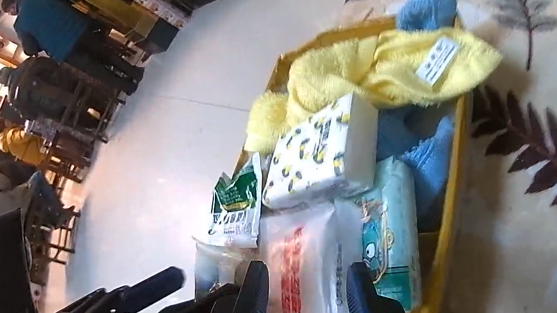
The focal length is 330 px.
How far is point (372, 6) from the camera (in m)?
0.294
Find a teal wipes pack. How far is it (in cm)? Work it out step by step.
Pixel: (390, 235)
Endpoints: (362, 237), (417, 232)
Size in pixels = √((417 − 362)² + (237 − 232)²) = 55 px
Real size ≈ 2.6 cm
Distance = focal length × real size / size in pixels = 330 × 2.6 / 55 = 15.6 cm
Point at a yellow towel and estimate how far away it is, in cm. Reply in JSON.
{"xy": [363, 69], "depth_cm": 20.0}
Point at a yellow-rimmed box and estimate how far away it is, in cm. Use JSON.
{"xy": [454, 165], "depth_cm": 15.4}
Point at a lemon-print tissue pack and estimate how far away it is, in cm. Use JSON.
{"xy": [320, 149], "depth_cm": 16.8}
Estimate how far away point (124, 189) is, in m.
1.778
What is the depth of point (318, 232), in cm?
17.0
